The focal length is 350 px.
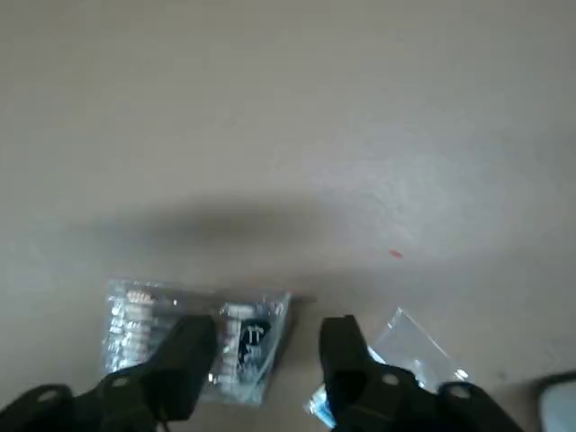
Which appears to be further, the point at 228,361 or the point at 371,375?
the point at 228,361

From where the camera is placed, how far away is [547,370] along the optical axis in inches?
8.74

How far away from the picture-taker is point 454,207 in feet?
0.73

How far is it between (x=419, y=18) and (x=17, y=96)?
26.9cm

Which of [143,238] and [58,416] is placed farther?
[143,238]

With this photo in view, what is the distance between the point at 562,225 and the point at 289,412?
214 millimetres

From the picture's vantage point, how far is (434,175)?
0.22 meters

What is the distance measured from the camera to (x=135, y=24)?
0.744 feet

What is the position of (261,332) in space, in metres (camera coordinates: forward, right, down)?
(0.226, -0.019, 0.073)

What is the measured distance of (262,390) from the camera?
22.7 centimetres

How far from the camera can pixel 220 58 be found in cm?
22.6

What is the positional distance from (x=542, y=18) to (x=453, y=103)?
7.7 centimetres

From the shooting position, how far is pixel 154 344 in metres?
0.23

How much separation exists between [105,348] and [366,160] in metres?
0.21

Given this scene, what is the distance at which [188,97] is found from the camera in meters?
0.23

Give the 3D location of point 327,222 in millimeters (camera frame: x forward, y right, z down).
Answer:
(225, 23, 2)
